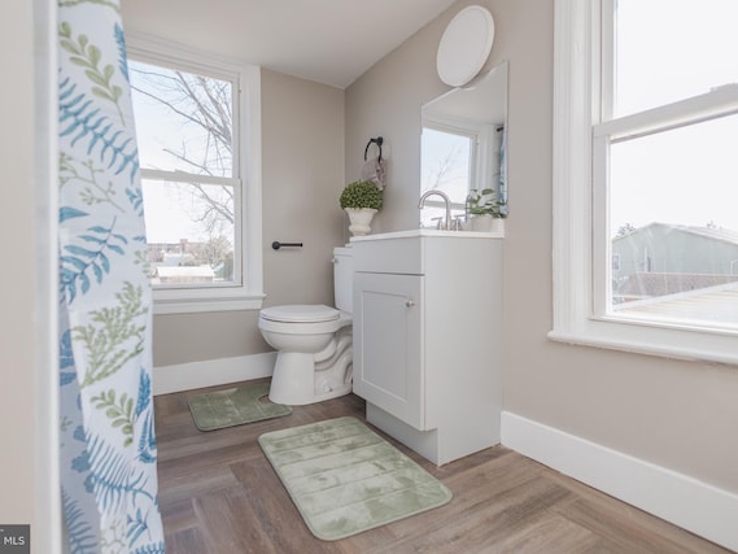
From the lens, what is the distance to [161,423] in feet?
5.92

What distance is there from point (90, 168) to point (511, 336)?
5.13ft

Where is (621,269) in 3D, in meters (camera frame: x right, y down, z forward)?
(0.89, -0.03, 1.37)

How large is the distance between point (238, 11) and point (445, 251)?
1.67 m

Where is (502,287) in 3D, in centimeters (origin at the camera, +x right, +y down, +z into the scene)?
(58, 5, 167)

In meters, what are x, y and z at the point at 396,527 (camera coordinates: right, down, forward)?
(0.08, 0.74, 1.12)

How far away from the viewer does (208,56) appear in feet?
7.62

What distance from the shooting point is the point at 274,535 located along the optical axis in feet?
3.54

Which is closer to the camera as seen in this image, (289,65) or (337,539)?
(337,539)

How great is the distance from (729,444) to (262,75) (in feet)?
9.42

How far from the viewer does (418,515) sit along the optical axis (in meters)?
1.17

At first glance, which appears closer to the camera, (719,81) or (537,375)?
(719,81)

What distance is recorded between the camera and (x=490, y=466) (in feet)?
4.85

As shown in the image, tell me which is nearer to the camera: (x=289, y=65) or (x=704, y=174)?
(x=704, y=174)

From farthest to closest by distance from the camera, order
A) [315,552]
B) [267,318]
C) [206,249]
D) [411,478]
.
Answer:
1. [206,249]
2. [267,318]
3. [411,478]
4. [315,552]

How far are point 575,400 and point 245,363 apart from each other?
75.1 inches

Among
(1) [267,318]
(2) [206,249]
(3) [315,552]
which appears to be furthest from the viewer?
(2) [206,249]

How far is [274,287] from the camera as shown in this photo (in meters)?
2.59

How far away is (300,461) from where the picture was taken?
1.46 meters

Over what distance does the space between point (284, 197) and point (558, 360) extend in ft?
6.37

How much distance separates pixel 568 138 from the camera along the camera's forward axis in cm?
141

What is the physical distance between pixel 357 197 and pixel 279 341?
1008mm

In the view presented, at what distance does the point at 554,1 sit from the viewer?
1.46 metres
